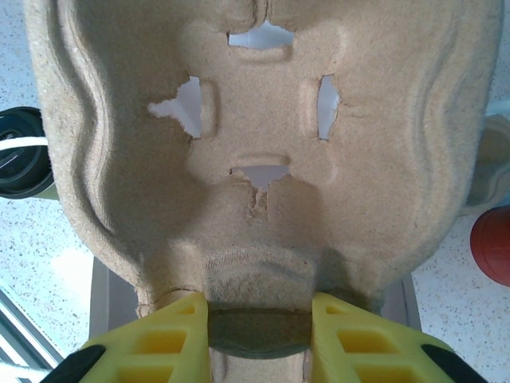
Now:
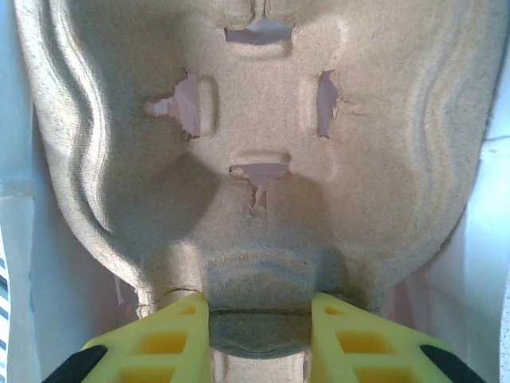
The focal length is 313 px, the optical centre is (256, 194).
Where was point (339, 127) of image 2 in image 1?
moved
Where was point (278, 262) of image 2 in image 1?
moved
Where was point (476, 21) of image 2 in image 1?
moved
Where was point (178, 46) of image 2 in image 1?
moved
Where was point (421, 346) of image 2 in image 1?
on the gripper
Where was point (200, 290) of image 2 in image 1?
moved
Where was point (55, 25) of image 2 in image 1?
moved
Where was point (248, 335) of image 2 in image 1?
moved
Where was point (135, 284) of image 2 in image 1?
moved
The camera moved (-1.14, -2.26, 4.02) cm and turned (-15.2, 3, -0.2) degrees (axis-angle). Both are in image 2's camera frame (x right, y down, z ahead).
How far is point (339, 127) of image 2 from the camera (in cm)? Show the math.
Same point in image 1: it moved, so can't triangulate
Depth ≈ 10.0 cm
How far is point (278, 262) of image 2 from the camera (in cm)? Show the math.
Same point in image 1: it moved, so can't triangulate
Depth ≈ 8.2 cm
